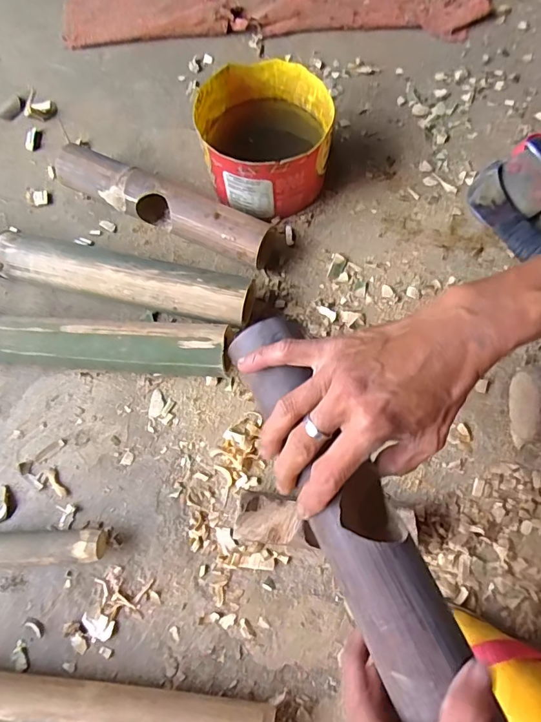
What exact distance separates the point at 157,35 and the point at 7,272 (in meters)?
0.417

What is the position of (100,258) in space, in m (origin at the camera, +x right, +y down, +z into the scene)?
(-0.180, -0.108, 0.493)

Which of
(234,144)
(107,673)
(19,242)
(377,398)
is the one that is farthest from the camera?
(234,144)

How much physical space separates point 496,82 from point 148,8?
49.3 centimetres

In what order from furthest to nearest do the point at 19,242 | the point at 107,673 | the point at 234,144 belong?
the point at 234,144 > the point at 19,242 > the point at 107,673

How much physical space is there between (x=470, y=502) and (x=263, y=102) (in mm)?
513

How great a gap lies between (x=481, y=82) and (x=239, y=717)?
2.469 feet

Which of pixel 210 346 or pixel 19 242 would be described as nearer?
pixel 210 346

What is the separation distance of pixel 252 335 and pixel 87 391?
264 mm

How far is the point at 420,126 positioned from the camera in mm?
598

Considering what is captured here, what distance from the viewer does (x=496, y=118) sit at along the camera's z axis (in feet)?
1.934

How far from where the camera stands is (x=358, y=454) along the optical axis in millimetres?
260

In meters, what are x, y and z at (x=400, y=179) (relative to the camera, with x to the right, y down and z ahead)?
(0.160, -0.223, 0.574)

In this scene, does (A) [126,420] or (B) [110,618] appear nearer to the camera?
(B) [110,618]

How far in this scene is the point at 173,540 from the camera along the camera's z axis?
46.0 centimetres

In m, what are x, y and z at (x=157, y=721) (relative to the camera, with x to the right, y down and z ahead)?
(-0.091, 0.289, 0.375)

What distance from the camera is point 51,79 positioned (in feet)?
2.152

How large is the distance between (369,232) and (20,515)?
48.7 centimetres

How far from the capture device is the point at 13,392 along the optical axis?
51.0 centimetres

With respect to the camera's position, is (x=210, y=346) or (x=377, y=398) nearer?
(x=377, y=398)

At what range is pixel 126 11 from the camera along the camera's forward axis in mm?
673

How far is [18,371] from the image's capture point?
51.7 centimetres

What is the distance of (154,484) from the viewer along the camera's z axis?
477 millimetres
